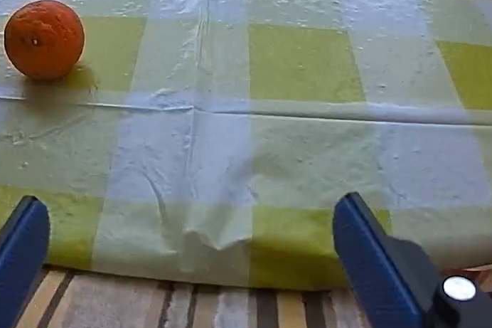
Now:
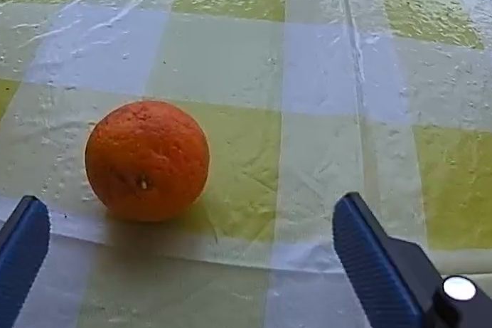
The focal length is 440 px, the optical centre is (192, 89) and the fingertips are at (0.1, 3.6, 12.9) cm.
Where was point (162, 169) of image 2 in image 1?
[47, 32]
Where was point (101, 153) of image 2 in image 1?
[11, 28]
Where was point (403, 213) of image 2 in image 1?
[230, 76]
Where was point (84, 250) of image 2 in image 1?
[2, 104]
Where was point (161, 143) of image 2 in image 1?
[46, 17]
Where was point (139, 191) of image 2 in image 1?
[33, 47]
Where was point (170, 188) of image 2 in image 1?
[53, 45]
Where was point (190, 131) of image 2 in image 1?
[66, 11]
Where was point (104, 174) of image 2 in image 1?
[13, 41]
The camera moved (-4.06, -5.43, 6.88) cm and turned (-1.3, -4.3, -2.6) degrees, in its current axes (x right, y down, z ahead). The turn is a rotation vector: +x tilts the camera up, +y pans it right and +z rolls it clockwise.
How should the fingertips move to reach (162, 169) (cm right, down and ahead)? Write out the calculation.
Match in image 1: (47, 32)
Lens distortion: small
Corrected for the turn = (47, 32) rotated by (1.3, 4.3, 2.6) degrees = (85, 17)
Shift in y = 17 − 169 = -152 px
Pixels from centre = 17 − 89 = -72 px
Depth = (focal length × move down − pixels from centre × move ahead) ÷ shift = (440 × (-5.43) − (-72) × 6.88) ÷ (-152) = (-2389.2 − (-495.36)) ÷ (-152) = -1893.84 ÷ (-152) = 12.5 cm
Right of the camera = (x − centre x) × depth ÷ focal length = (162 − 192) × 12.5 ÷ 440 = -0.9 cm
Down from the camera = (y − centre y) × depth ÷ focal length = (169 − 89) × 12.5 ÷ 440 = 2.3 cm
From the fingertips = (right, down, depth) − fingertips = (-0.9, 2.3, 12.5) − (0.1, 3.6, 12.9) = (-1.0, -1.3, -0.4) cm
Is that point where the fingertips would close? maybe
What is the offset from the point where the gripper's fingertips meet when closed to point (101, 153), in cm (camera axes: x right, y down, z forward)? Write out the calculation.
Match in image 1: (11, 28)
Lens distortion: significant, but it mostly cancels in the depth
Corrected for the turn = (11, 28) rotated by (1.3, 4.3, 2.6) degrees = (51, 12)
Shift in y = 12 − 153 = -141 px
Pixels from centre = 12 − 89 = -77 px
Depth = (focal length × move down − pixels from centre × move ahead) ÷ shift = (440 × (-5.43) − (-77) × 6.88) ÷ (-141) = (-2389.2 − (-529.76)) ÷ (-141) = -1859.44 ÷ (-141) = 13.2 cm
Right of the camera = (x − centre x) × depth ÷ focal length = (101 − 192) × 13.2 ÷ 440 = -2.7 cm
Down from the camera = (y − centre y) × depth ÷ focal length = (153 − 89) × 13.2 ÷ 440 = 1.9 cm
From the fingertips = (right, down, depth) − fingertips = (-2.7, 1.9, 13.2) − (0.1, 3.6, 12.9) = (-2.8, -1.7, 0.3) cm
Is that point where the fingertips would close? maybe
